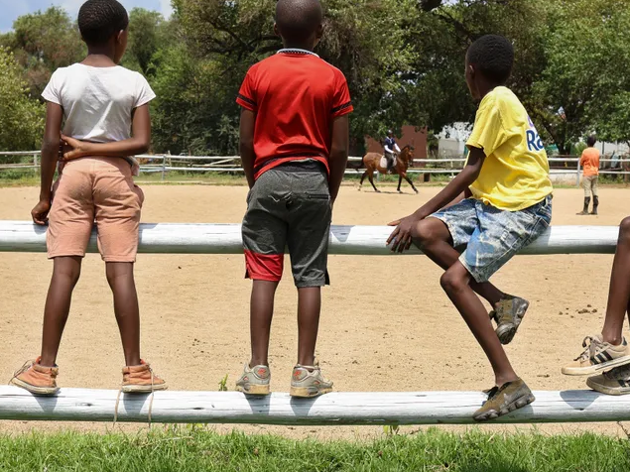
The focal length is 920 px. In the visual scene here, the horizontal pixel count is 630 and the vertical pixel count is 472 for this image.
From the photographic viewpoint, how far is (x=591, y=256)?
15354 millimetres

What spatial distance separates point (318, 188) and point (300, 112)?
0.29 meters

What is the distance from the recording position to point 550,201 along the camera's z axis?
3.54m

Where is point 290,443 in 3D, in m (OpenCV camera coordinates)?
(-0.14, 1.16, 5.18)

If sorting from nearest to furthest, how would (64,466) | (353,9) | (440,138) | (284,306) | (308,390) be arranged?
(308,390)
(64,466)
(284,306)
(353,9)
(440,138)

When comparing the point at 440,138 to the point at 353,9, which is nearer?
the point at 353,9

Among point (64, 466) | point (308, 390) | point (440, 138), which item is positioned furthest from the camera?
point (440, 138)

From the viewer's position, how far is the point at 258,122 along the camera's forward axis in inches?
135

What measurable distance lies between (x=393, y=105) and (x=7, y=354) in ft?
104

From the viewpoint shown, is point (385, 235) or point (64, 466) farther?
point (64, 466)

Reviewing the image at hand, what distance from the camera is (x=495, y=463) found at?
4581 millimetres

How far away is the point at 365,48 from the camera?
114 ft

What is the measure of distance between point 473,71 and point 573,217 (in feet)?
58.0

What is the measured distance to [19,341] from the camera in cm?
900

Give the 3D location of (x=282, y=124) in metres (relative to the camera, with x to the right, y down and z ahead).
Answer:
(-0.12, -0.41, 3.39)

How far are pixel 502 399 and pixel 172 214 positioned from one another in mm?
16952

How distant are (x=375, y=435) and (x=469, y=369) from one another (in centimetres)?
255

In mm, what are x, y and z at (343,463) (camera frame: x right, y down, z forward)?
(143, 1139, 4673)

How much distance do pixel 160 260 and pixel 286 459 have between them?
1037 centimetres

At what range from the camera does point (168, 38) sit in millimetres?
60683

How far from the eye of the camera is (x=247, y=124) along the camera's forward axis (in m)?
3.43

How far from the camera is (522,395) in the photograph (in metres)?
3.33

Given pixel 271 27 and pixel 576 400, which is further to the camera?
pixel 271 27
